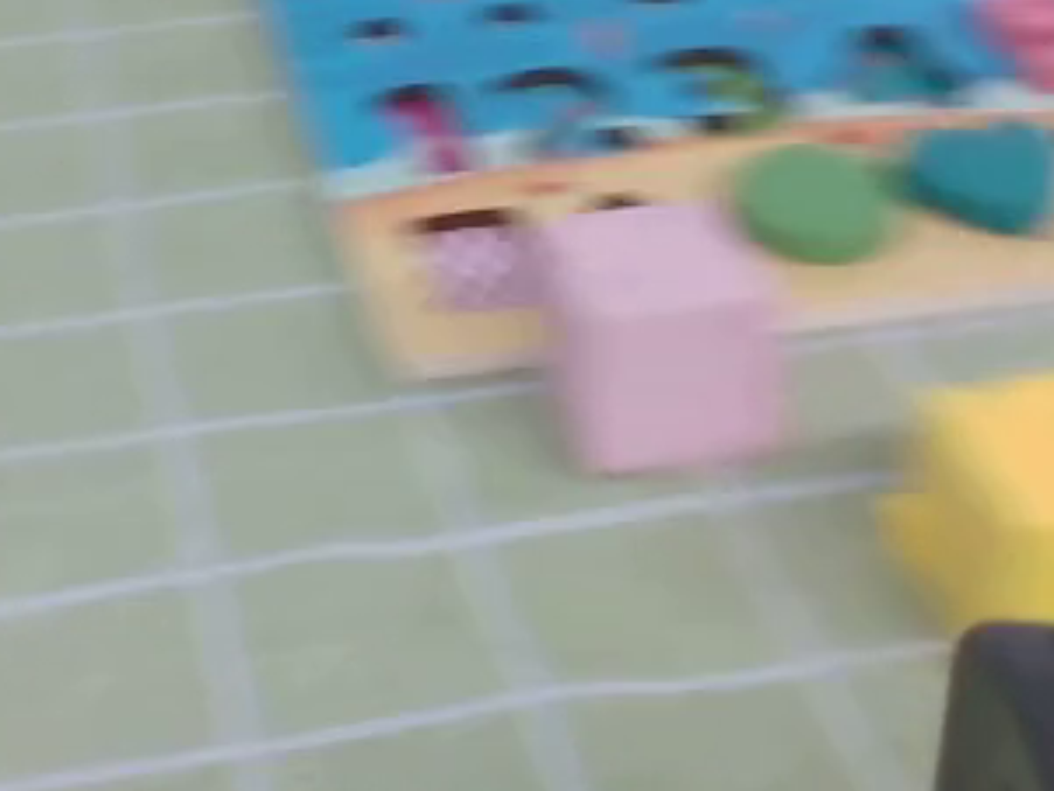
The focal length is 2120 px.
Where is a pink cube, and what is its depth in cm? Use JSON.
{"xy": [663, 316], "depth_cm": 37.9}
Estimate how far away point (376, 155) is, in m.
0.481
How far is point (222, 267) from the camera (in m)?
0.455
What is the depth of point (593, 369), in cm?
38.5
